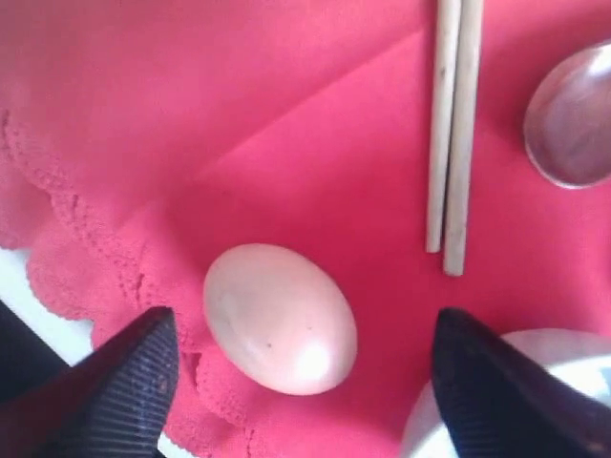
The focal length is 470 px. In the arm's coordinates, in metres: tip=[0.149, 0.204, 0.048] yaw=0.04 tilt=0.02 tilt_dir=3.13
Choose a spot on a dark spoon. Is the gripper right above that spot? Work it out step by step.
Dark spoon: pixel (574, 114)
Where the gripper would land: (309, 270)
Offset right in the image ≈ 0.080 m
Offset up in the image ≈ 0.053 m
Image right, in the arm's axes = (cos(yaw), sin(yaw)) = (cos(0.04), sin(0.04)) = (0.999, 0.040)
Image up, in the arm's axes = (-sin(yaw), cos(yaw)) = (-0.040, 0.999)
Move = offset right × image right + offset up × image up = 0.080 × (0.999, 0.040) + 0.053 × (-0.040, 0.999) = (0.078, 0.056) m
New position = tip + move = (0.149, 0.204) + (0.078, 0.056) = (0.227, 0.260) m
Distance to move = √(0.078² + 0.056²) = 0.096 m
Lined up (within 0.02 m)? 0.096 ≥ 0.02, so no
